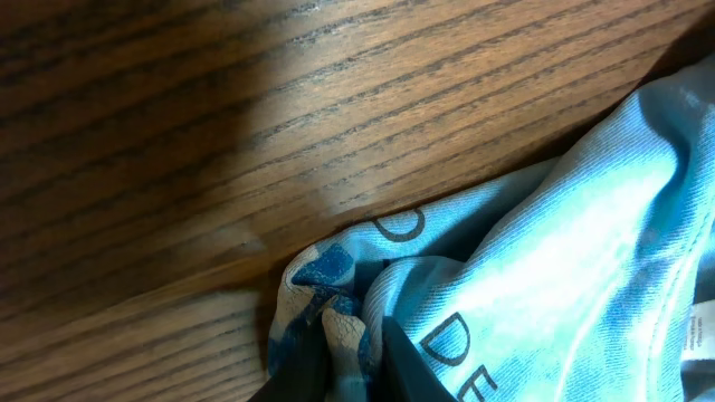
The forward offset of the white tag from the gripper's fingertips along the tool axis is 2.5 cm.
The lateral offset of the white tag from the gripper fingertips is 12.6 cm right.
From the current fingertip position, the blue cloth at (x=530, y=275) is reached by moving 5.2 cm right, 0.5 cm up and 1.7 cm forward.
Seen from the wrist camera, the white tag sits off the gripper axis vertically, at 3.4 cm down.
